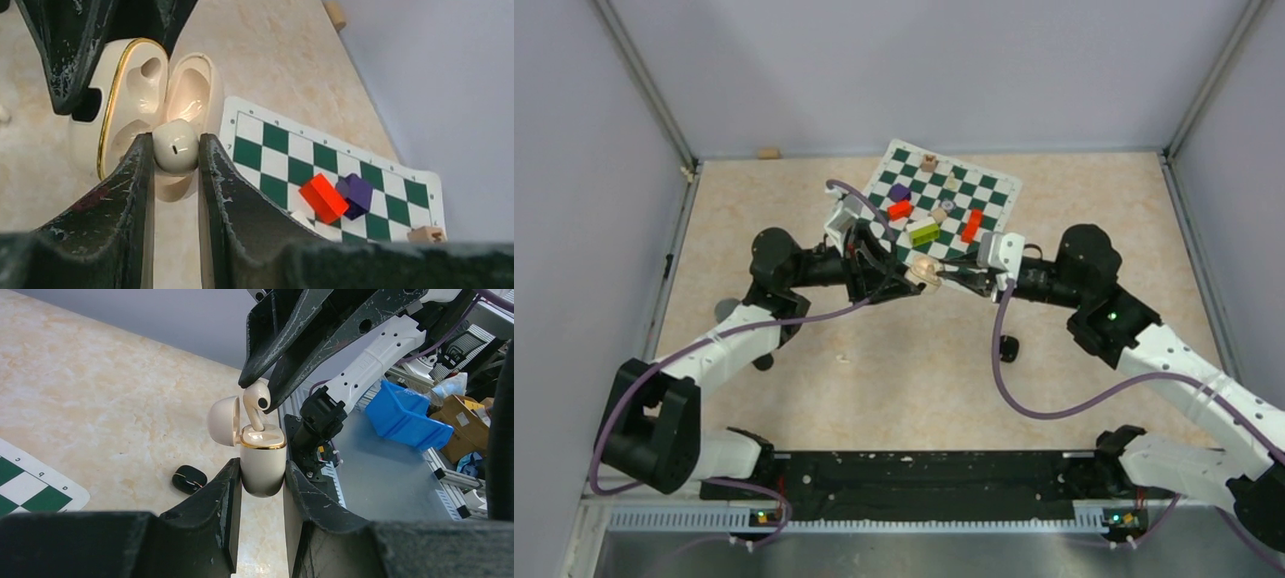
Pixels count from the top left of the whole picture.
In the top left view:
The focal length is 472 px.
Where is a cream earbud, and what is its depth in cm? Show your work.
Pixel: (175, 142)
Edge pixels: (175, 120), (175, 174)
Size in pixels = 174 − 120 = 54 px
Real size ≈ 1.7 cm
Depth = focal length × real size ÷ size in pixels = 472 × 1.7 ÷ 54 = 14.9 cm
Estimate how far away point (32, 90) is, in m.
0.483
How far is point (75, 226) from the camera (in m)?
0.080
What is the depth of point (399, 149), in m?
0.687
